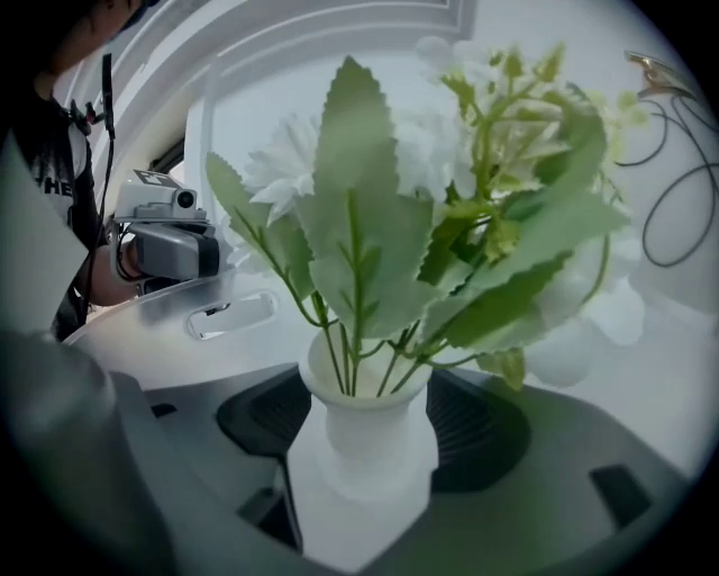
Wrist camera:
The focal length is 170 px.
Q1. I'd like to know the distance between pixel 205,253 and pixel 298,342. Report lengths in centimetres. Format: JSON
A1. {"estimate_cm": 33.2}

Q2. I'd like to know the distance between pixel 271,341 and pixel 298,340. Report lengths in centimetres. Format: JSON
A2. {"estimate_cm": 7.1}

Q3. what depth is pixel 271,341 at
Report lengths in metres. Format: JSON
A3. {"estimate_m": 0.373}

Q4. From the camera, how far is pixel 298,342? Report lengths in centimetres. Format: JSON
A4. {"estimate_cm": 36.9}

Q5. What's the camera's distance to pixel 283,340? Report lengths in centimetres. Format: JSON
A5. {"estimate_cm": 37.5}

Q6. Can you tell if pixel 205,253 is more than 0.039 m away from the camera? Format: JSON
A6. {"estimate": true}

